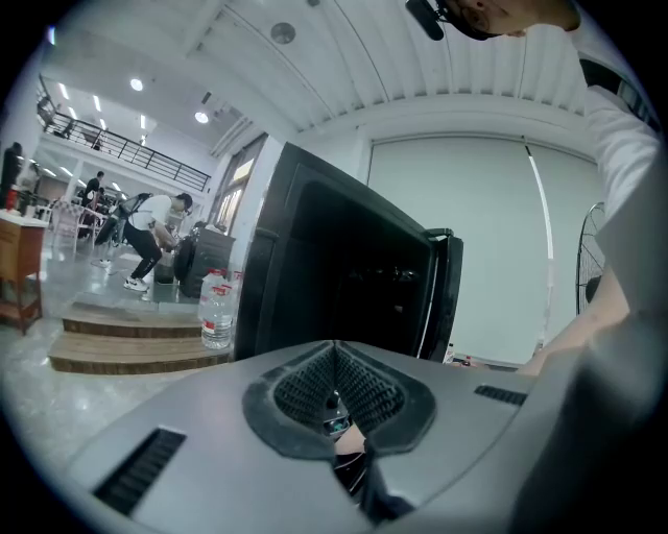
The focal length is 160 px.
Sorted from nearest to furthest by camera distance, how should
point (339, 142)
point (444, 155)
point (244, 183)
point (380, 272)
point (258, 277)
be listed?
1. point (258, 277)
2. point (380, 272)
3. point (444, 155)
4. point (339, 142)
5. point (244, 183)

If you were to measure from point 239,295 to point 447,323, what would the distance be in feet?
1.360

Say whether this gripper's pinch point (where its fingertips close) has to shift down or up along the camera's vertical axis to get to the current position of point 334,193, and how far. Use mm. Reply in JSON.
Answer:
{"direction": "up", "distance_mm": 152}

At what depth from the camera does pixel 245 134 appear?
155.47 inches

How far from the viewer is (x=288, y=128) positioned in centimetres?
206.5

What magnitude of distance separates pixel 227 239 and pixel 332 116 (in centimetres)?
237.4

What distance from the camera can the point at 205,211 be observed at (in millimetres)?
4976

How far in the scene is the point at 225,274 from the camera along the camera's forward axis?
5.241 feet

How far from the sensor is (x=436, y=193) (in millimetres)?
1336

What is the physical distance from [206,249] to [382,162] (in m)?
2.492

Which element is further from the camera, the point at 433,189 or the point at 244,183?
the point at 244,183

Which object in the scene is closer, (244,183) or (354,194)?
(354,194)

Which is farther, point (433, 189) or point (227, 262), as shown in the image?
point (227, 262)

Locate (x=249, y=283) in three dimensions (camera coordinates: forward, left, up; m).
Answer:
(0.149, 0.085, -0.019)

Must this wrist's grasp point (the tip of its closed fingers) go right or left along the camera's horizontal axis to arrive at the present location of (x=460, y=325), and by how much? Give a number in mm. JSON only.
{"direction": "right", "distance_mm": 1044}

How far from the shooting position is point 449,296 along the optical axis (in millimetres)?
319

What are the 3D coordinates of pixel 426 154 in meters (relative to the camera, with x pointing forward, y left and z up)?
(1.442, -1.054, 1.245)

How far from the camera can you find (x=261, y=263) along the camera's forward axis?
155 mm

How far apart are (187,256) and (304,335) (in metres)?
1.946

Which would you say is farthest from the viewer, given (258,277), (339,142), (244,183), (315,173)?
(244,183)

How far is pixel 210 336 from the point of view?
3.334 feet

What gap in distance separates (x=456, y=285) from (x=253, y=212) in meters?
2.930

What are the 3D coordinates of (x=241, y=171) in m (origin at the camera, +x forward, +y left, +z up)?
(3.996, 2.769, 2.797)

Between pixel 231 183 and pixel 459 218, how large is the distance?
19.228 feet

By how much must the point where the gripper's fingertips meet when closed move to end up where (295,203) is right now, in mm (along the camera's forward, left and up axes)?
(63, 51, 123)

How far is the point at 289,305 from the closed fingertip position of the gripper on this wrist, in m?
0.407

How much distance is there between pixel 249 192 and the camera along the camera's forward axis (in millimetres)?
2765
